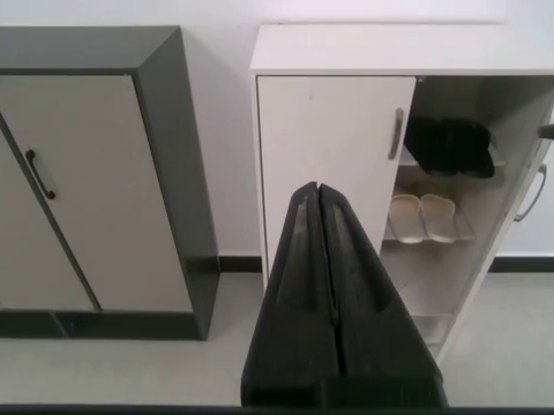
Do you think the surface at x=158, y=340 or the surface at x=264, y=36 is closer to the camera? Tell me briefly. The surface at x=264, y=36, I think.
Estimate the distance between the camera and the surface at x=481, y=131. Measure in cm. No need to be exact. Tell me briefly. 71 cm, roughly.
I need to know: is the surface at x=55, y=264 nearer the camera than the surface at x=39, y=50 is? no
How do the surface at x=470, y=321 and the surface at x=219, y=27 compare, which is closer to the camera? Tell me briefly. That would be the surface at x=219, y=27.
